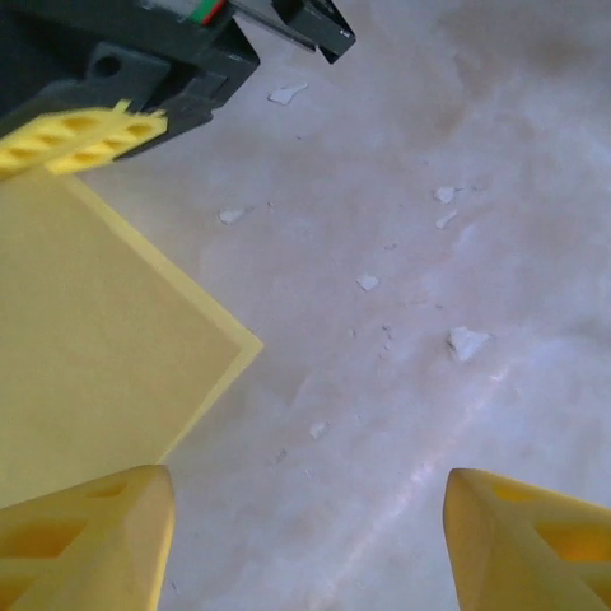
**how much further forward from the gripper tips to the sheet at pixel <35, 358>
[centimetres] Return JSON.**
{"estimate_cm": 5.7}

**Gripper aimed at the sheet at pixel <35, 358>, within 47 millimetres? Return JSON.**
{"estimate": false}

